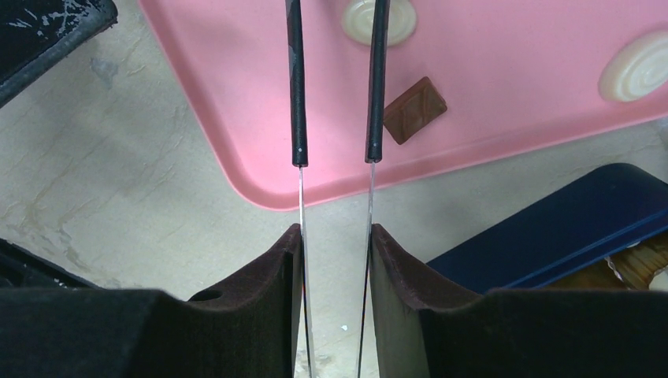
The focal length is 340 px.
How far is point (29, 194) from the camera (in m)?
0.25
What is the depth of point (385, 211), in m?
0.24
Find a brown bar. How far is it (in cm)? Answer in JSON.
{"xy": [416, 108], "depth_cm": 18.4}
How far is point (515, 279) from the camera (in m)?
0.19
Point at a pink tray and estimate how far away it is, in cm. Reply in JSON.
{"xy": [513, 55], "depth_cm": 18.2}
